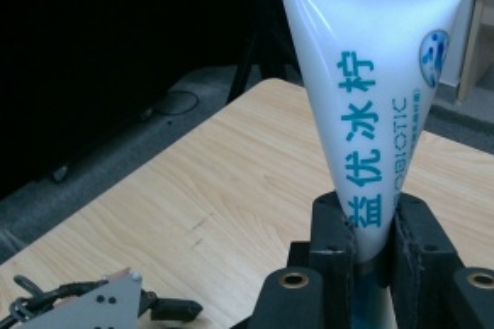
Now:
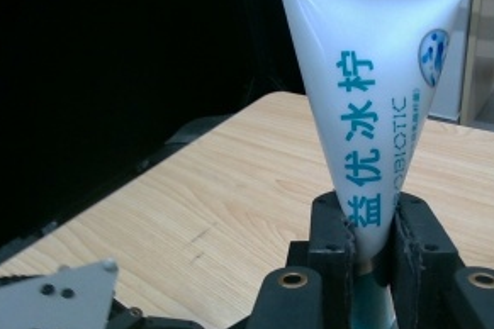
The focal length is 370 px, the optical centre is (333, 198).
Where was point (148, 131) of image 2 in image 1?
[151, 80]
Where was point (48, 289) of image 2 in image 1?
[100, 298]
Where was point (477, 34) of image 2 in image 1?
[484, 1]
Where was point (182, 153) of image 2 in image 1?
[184, 140]
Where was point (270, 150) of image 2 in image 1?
[261, 143]
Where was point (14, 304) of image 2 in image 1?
[81, 310]
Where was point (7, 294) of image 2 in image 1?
[78, 304]
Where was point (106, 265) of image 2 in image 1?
[134, 278]
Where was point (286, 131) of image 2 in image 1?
[276, 124]
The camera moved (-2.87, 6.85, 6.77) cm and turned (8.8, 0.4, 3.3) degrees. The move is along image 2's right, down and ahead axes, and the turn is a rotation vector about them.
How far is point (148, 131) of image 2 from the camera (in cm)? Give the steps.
In image 1: (151, 80)
Lens distortion: small
With the camera's turn undone = (151, 80) rotated by (-8.8, -0.4, -3.3) degrees = (149, 150)
Shift in y = 150 - 131 = 19 px
Pixels from centre = 150 - 198 = -48 px
Depth = (focal length × move down - pixels from centre × move ahead) / shift = (370 × 6.85 - (-48) × 6.77) / 19 = (2534.5 - (-324.96)) / 19 = 2859.46 / 19 = 150.5 cm
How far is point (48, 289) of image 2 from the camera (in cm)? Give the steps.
In image 1: (100, 298)
Lens distortion: small
With the camera's turn undone = (100, 298) rotated by (-8.8, -0.4, -3.3) degrees = (91, 377)
Shift in y = 377 - 289 = 88 px
Pixels from centre = 377 - 198 = 179 px
Depth = (focal length × move down - pixels from centre × move ahead) / shift = (370 × 6.85 - 179 × 6.77) / 88 = (2534.5 - 1211.83) / 88 = 1322.67 / 88 = 15.0 cm
